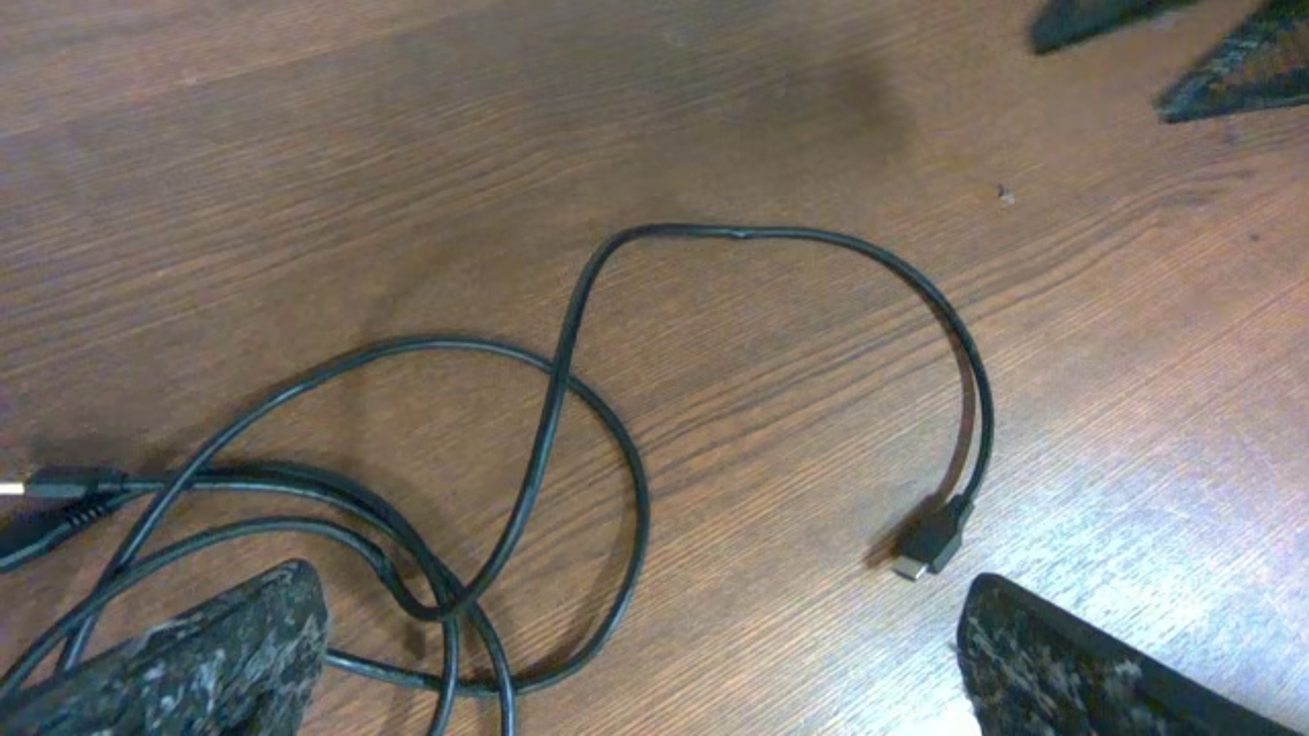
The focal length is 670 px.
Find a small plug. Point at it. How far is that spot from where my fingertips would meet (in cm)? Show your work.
Where the fingertips would meet: at (649, 604), depth ≈ 9.5 cm
Small plug: at (929, 542), depth ≈ 30.6 cm
Ahead = object depth − fingertip depth = 30.6 − 9.5 = 21.1 cm
Right of the fingertips ≈ 12.7 cm
Down from the fingertips ≈ 4.7 cm
Total distance = √(ahead² + right² + down²) = √(21.1² + 12.7² + 4.7²) = 25.1 cm
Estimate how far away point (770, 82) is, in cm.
37.5
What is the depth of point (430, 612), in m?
0.25
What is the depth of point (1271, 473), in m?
0.37
